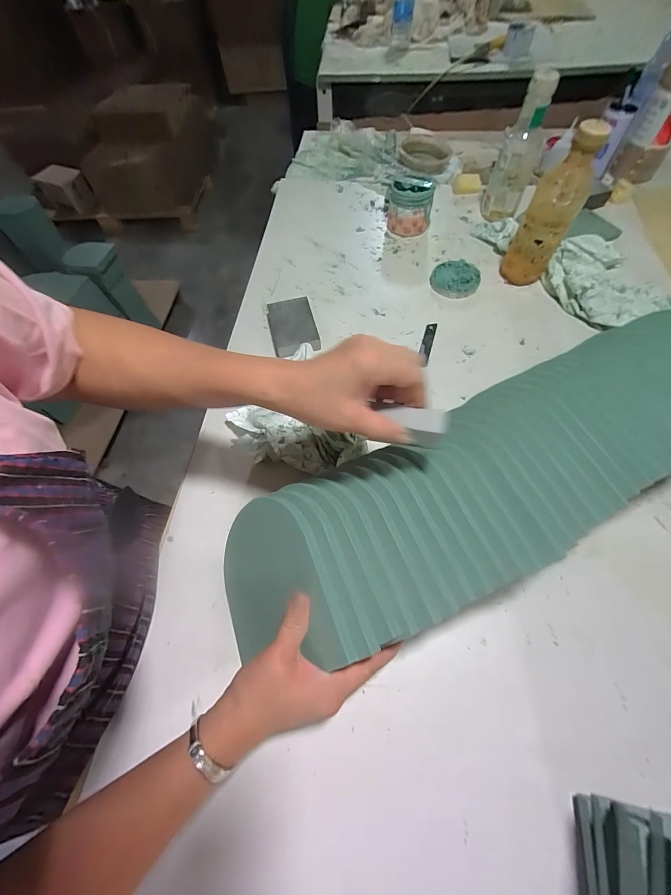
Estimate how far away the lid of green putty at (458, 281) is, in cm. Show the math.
Edge pixels: (429, 279), (480, 279)
True span ≈ 9.1 cm
Span in pixels = 480 - 429 = 51 px
Focal length ≈ 340 px
Distance from the camera = focal length * true span / span in pixels = 340 * 9.1 / 51 = 60.7 cm
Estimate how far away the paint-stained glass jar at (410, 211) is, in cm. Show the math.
Edge pixels: (410, 176), (410, 238)
True span ≈ 12.0 cm
Span in pixels = 238 - 176 = 62 px
Distance from the camera = focal length * true span / span in pixels = 340 * 12.0 / 62 = 65.8 cm
